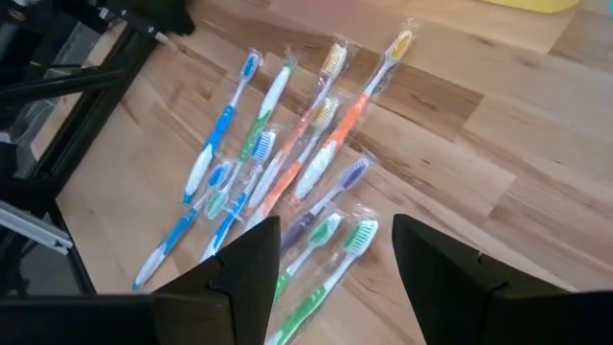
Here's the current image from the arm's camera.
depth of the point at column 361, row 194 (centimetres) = 25.7
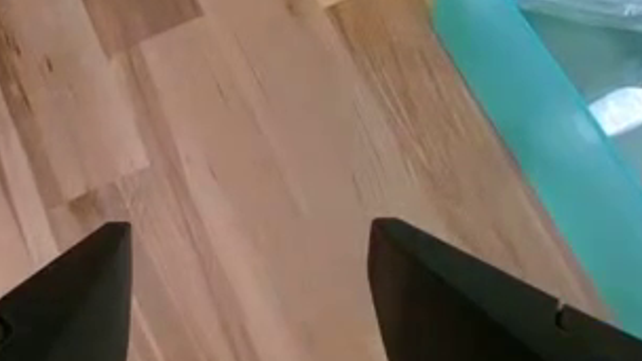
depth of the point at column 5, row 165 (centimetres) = 24.9
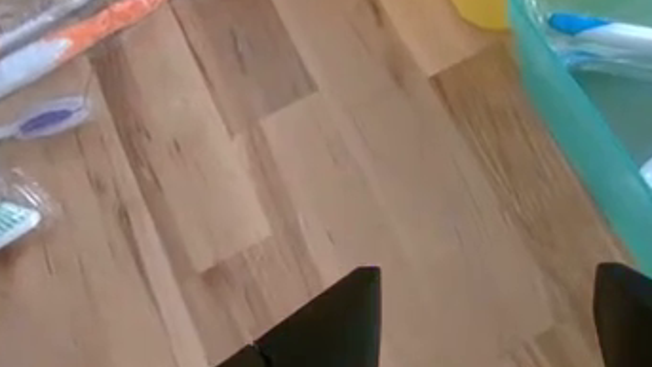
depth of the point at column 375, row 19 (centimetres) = 28.2
